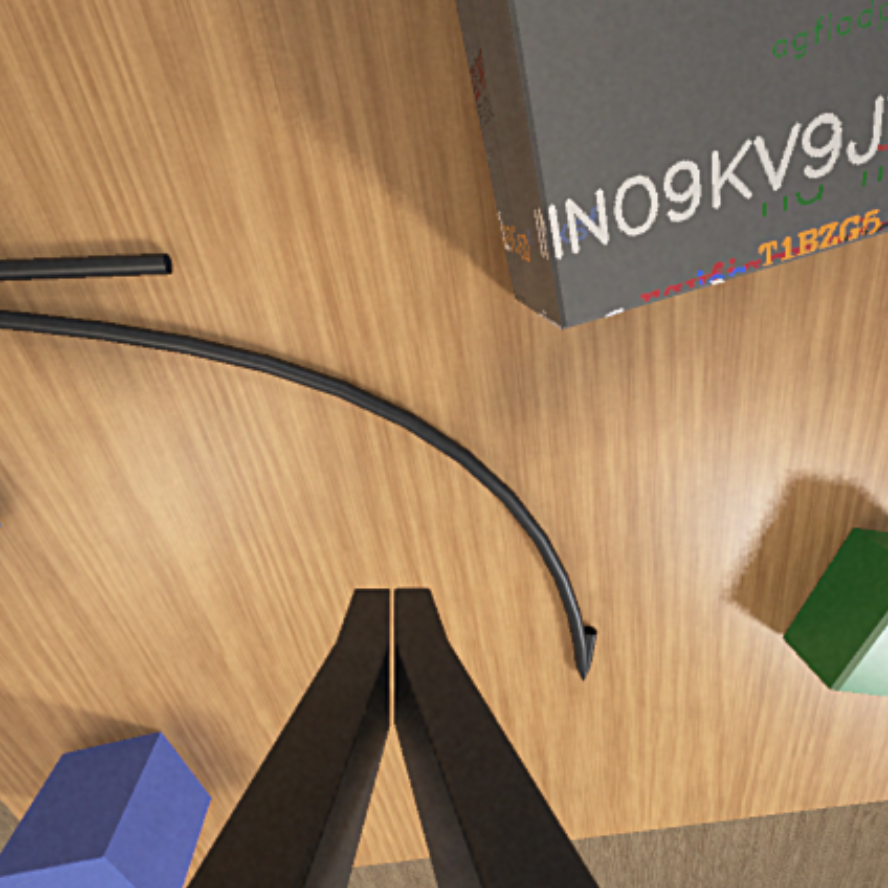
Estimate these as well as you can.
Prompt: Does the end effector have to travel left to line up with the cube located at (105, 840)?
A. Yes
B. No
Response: A.

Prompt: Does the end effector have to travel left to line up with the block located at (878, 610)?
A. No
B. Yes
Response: A.

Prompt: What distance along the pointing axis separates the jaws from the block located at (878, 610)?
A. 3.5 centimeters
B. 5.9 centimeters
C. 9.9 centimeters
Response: A.

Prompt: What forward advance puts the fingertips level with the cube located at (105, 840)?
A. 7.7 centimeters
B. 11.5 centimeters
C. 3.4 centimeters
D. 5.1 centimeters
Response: C.

